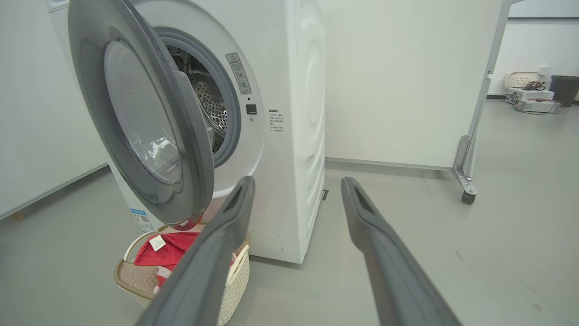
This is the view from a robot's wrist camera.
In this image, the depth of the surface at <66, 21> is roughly 44.8 cm.
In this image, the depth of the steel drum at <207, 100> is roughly 50.6 cm.
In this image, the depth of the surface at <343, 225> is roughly 81.6 cm.
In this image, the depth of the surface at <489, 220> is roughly 76.2 cm.
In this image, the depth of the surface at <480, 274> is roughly 58.8 cm.
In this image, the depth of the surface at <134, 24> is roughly 28.8 cm.
